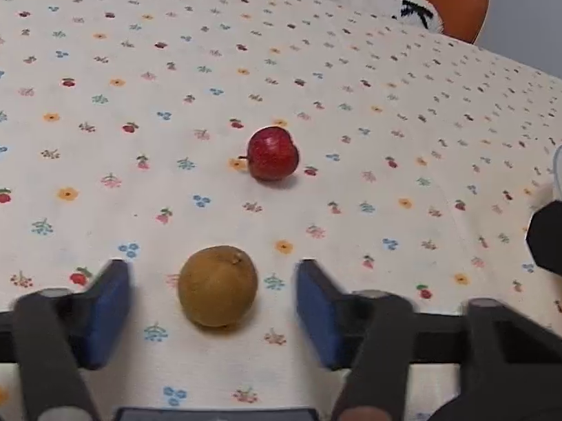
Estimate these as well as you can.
- Would the round fruit at 219,281 go between two walls 0.5 inches apart? Answer yes or no.
- No
- Could you tell me whether the small red apple at 273,153 would fit into a gap 2 inches wide? Answer yes or no.
- Yes
- What's the camera's distance to the small red apple at 273,153? Tell me briefly.
- The small red apple at 273,153 sits about 8.7 inches away.
